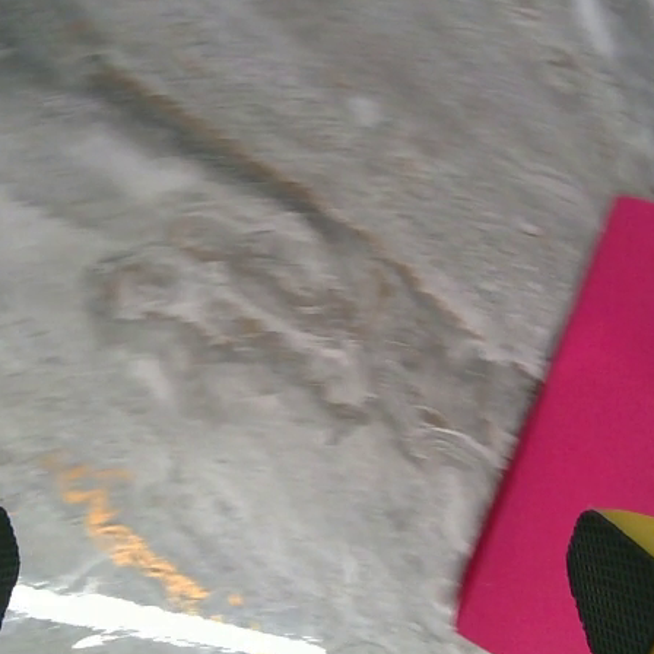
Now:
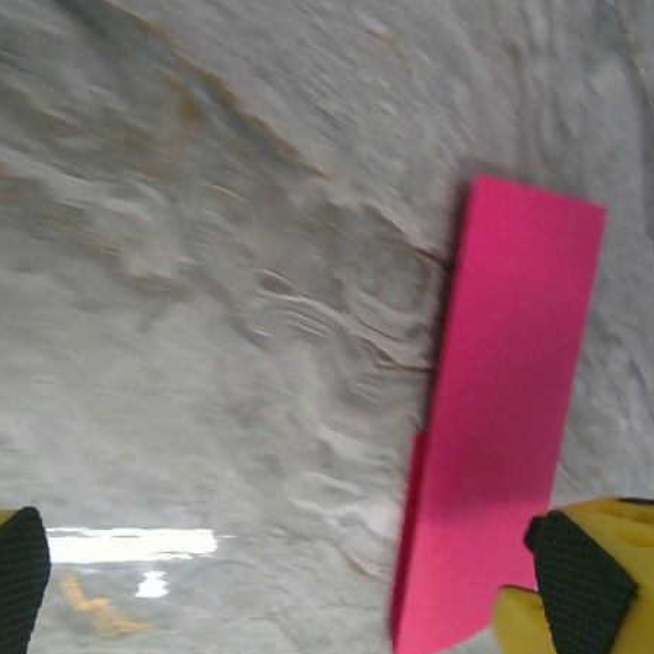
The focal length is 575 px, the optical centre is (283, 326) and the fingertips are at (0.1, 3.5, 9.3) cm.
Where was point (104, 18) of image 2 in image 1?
[336, 230]
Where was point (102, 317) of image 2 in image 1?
[308, 430]
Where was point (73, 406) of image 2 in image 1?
[279, 492]
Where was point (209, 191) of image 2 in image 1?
[392, 346]
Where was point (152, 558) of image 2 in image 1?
[315, 626]
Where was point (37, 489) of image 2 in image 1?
[246, 550]
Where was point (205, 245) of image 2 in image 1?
[384, 385]
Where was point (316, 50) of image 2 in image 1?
[480, 246]
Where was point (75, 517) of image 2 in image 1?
[267, 578]
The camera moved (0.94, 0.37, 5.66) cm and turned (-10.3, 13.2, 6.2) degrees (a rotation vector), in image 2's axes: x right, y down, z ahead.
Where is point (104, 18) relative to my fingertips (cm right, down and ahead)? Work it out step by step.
In image 1: (336, 230)
Lens distortion: small
With the camera's turn undone = (336, 230) rotated by (10.3, -13.2, -6.2) degrees = (185, 120)
Shift in y = 120 - 18 = 102 px
Pixels from centre = 120 - 326 = -206 px
Depth = (focal length * move down - pixels from centre * move ahead) / shift = (575 * 0.37 - (-206) * 5.66) / 102 = (212.75 - (-1165.96)) / 102 = 1378.71 / 102 = 13.5 cm
Right of the camera = (x - centre x) * depth / focal length = (104 - 283) * 13.5 / 575 = -4.2 cm
Down from the camera = (y - centre y) * depth / focal length = (18 - 326) * 13.5 / 575 = -7.2 cm
From the fingertips = (right, down, depth) - fingertips = (-4.2, -7.2, 13.5) - (0.1, 3.5, 9.3) = (-4.3, -10.7, 4.2) cm
If I closed now, would that point be between the fingertips? no
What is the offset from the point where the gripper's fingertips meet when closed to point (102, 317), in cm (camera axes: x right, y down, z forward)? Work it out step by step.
In image 1: (308, 430)
Lens distortion: small
With the camera's turn undone = (308, 430) rotated by (10.3, -13.2, -6.2) degrees = (180, 330)
Shift in x = 180 - 102 = 78 px
Pixels from centre = 180 - 283 = -103 px
Depth = (focal length * move right - pixels from centre * move ahead) / shift = (575 * 0.94 - (-103) * 5.66) / 78 = (540.5 - (-582.98)) / 78 = 1123.48 / 78 = 14.4 cm
Right of the camera = (x - centre x) * depth / focal length = (102 - 283) * 14.4 / 575 = -4.5 cm
Down from the camera = (y - centre y) * depth / focal length = (317 - 326) * 14.4 / 575 = -0.2 cm
From the fingertips = (right, down, depth) - fingertips = (-4.5, -0.2, 14.4) - (0.1, 3.5, 9.3) = (-4.6, -3.7, 5.1) cm
If I closed now, would that point be between the fingertips? no
